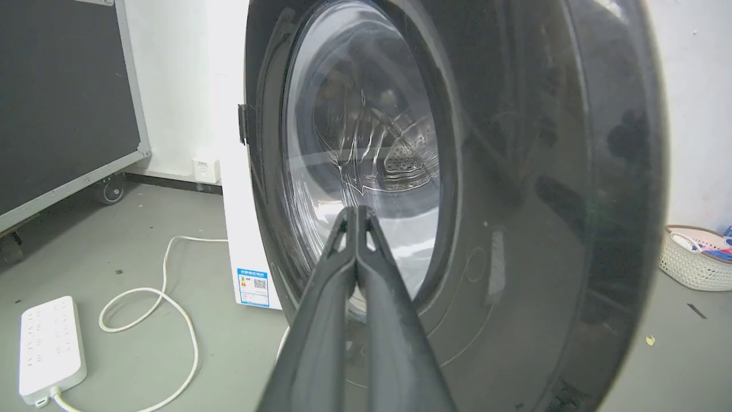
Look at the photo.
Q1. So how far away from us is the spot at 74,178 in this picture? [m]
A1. 0.816m

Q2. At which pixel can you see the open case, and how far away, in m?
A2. can't see any open case

